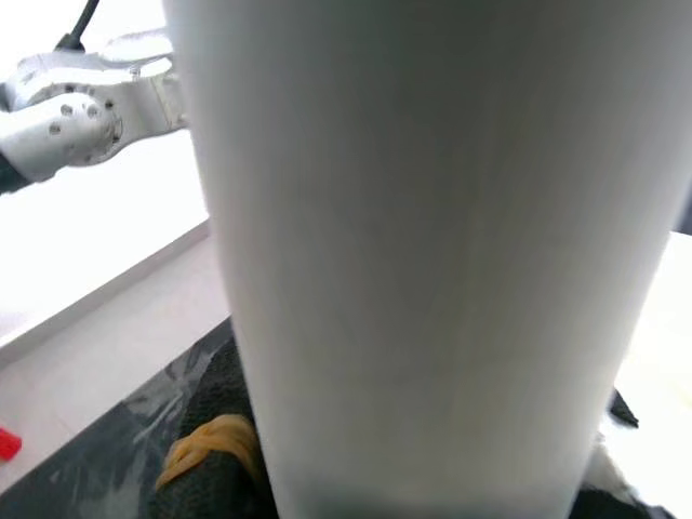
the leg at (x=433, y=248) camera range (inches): 2.0
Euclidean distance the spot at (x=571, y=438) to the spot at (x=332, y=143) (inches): 2.1
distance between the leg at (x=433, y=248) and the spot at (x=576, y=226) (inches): 0.6
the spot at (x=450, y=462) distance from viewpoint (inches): 2.4
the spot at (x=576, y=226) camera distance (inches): 2.0
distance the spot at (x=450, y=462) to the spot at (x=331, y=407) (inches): 0.7
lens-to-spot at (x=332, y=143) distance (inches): 1.9
